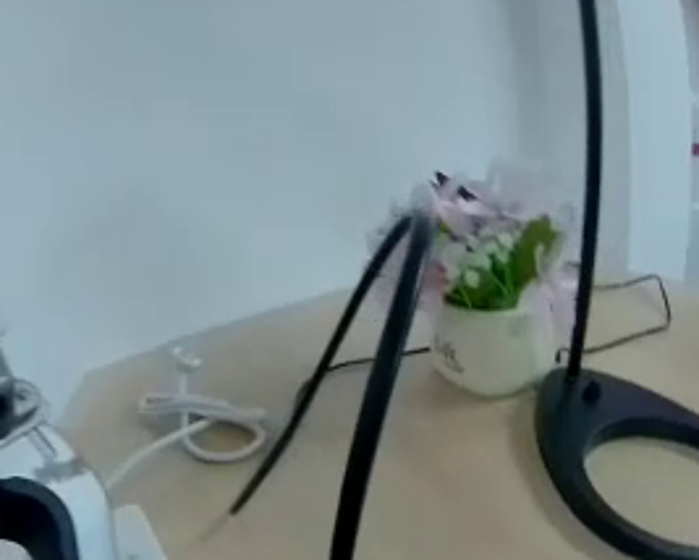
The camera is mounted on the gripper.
Q1. I'd like the distance from the camera to the spot at pixel (642, 372). (Unit: cm)
A1. ~34.1 cm

Q2. Give me the range from the camera to the spot at pixel (79, 150). (Unit: cm)
A2. ~62.2 cm

Q3. What's the depth of the spot at pixel (299, 349) in this frame, in cm?
A3. ~53.3 cm

Q4. how far between the spot at pixel (30, 320) and the spot at pixel (642, 372)
(Unit: cm)
A4. ~88.9 cm

